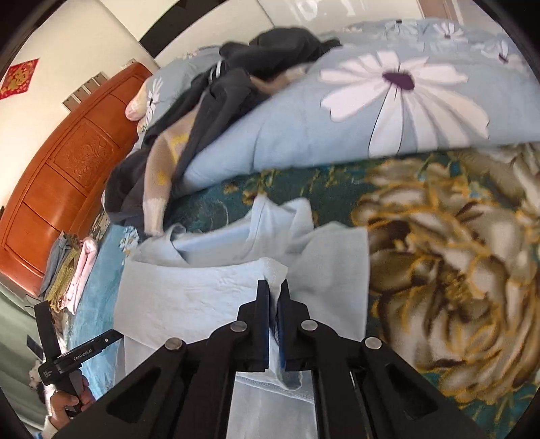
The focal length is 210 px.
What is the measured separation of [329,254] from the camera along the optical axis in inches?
5.84

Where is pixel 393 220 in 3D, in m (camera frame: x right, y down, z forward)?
(0.105, -0.010, 0.152)

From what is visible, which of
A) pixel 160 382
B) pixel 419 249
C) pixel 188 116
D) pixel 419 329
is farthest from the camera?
pixel 188 116

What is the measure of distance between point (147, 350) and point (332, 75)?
420 mm

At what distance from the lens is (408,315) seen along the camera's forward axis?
4.36 inches

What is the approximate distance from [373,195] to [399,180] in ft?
0.111

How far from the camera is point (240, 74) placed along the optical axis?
0.216 m

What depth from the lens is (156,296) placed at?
0.733 feet

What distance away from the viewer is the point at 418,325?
10.3cm

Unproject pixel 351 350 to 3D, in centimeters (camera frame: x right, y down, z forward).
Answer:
(3.2, 4.6, 6.7)

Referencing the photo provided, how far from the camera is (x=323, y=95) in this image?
0.187 metres

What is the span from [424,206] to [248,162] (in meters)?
0.210

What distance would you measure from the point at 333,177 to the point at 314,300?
0.438 ft

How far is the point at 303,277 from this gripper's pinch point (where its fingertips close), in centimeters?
3.1

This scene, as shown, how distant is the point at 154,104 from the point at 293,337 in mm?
1104

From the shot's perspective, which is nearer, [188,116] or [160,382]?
[160,382]

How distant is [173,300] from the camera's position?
20.7 cm

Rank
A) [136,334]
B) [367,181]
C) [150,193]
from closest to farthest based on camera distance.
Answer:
[367,181]
[136,334]
[150,193]

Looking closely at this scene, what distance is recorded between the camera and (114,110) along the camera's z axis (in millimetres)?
919

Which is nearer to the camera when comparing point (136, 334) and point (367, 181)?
point (367, 181)

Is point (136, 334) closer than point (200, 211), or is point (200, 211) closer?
point (136, 334)

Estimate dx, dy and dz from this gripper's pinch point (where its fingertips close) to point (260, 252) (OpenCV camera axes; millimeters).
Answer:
(-10, -17, 69)

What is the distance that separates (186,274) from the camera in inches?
8.49

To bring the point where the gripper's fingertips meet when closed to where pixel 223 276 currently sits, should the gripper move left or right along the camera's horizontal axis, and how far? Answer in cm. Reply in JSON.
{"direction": "left", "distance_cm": 4.4}

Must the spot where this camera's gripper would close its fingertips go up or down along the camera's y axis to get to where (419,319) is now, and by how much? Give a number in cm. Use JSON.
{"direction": "down", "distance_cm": 2.3}

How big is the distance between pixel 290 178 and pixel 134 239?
0.396m

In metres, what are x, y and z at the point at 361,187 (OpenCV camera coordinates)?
(0.090, -0.044, 0.186)
